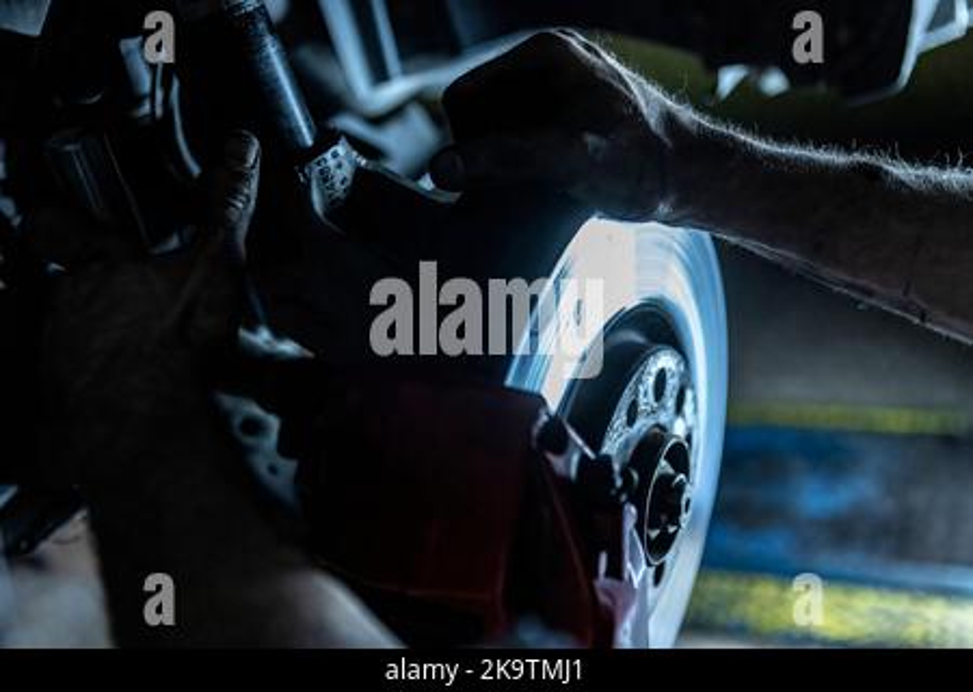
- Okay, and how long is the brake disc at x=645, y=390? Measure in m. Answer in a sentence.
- The real-world length of the brake disc at x=645, y=390 comes to approximately 0.290 m.
